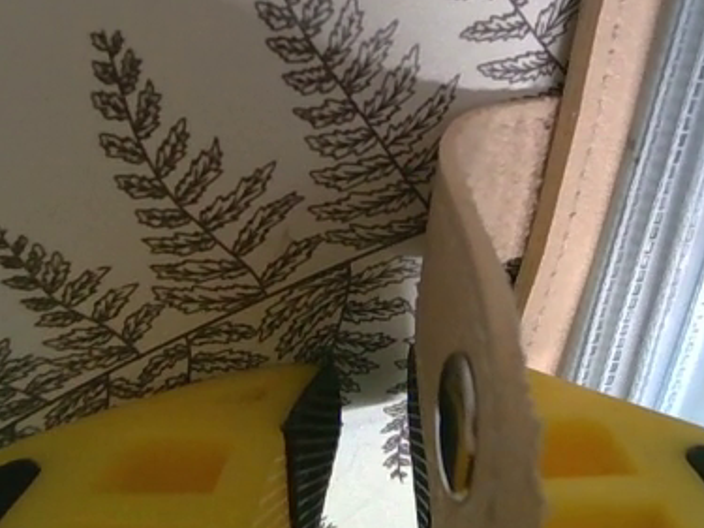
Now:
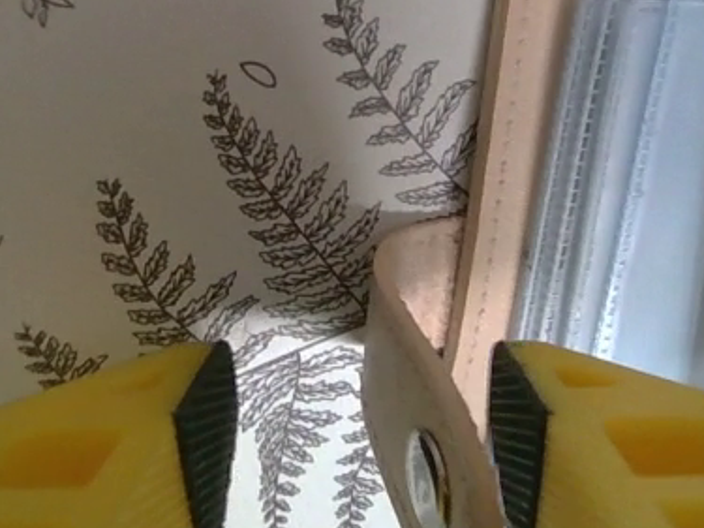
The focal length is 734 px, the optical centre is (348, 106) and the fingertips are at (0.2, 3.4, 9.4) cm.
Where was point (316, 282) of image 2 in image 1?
[374, 177]
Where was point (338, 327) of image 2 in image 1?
[398, 233]
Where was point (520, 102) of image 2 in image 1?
out of view
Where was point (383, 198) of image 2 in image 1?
[463, 70]
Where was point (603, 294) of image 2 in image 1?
out of view
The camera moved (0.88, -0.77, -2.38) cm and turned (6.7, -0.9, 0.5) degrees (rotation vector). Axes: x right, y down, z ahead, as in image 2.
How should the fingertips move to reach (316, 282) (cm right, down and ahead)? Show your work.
In image 1: (374, 177)
Lens distortion: small
Corrected for the turn = (374, 177) rotated by (-6.7, 0.9, -0.5) degrees = (387, 265)
Disparity in x = 387 - 316 = 71 px
Pixels from centre = 387 - 348 = 39 px
Depth = (focal length * move right - pixels from centre * move ahead) / disparity = (734 * 0.88 - 39 * (-2.38)) / 71 = (645.92 - (-92.82)) / 71 = 738.74 / 71 = 10.4 cm
Right of the camera = (x - centre x) * depth / focal length = (316 - 348) * 10.4 / 734 = -0.5 cm
Down from the camera = (y - centre y) * depth / focal length = (282 - 106) * 10.4 / 734 = 2.5 cm
Offset = (right, down, depth) - fingertips = (-0.5, 2.5, 10.4) - (0.2, 3.4, 9.4) = (-0.7, -0.9, 1.0) cm
Between the fingers? maybe
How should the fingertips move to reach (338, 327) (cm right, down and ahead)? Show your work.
In image 1: (398, 233)
Lens distortion: small
Corrected for the turn = (398, 233) rotated by (-6.7, 0.9, -0.5) degrees = (413, 323)
Disparity in x = 413 - 338 = 75 px
Pixels from centre = 413 - 348 = 65 px
Depth = (focal length * move right - pixels from centre * move ahead) / disparity = (734 * 0.88 - 65 * (-2.38)) / 75 = (645.92 - (-154.7)) / 75 = 800.62 / 75 = 10.7 cm
Right of the camera = (x - centre x) * depth / focal length = (338 - 348) * 10.7 / 734 = -0.1 cm
Down from the camera = (y - centre y) * depth / focal length = (327 - 106) * 10.7 / 734 = 3.2 cm
Offset = (right, down, depth) - fingertips = (-0.1, 3.2, 10.7) - (0.2, 3.4, 9.4) = (-0.3, -0.2, 1.3) cm
Between the fingers? maybe
